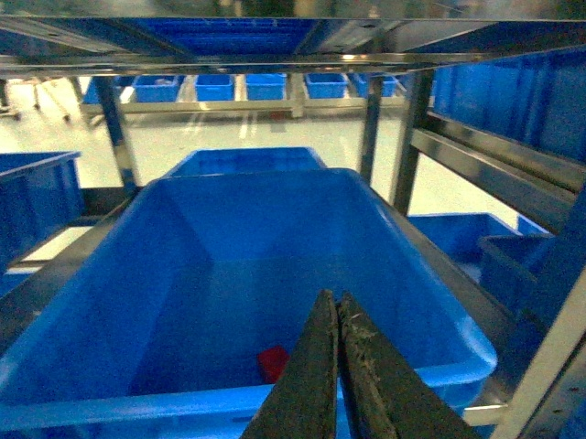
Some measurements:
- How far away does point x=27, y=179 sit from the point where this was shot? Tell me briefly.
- Roughly 0.763 metres.
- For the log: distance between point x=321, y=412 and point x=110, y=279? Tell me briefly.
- About 0.370 metres apart.
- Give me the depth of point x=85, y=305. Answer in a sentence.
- Its depth is about 0.324 metres.
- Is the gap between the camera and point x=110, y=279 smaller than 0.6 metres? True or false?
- true
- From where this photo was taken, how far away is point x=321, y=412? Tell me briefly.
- Roughly 0.063 metres from the viewpoint.
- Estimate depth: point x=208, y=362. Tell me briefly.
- Depth: 0.462 metres.
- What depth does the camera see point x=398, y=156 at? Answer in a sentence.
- I'd say 1.019 metres.
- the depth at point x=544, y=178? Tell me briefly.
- Estimated at 0.558 metres.
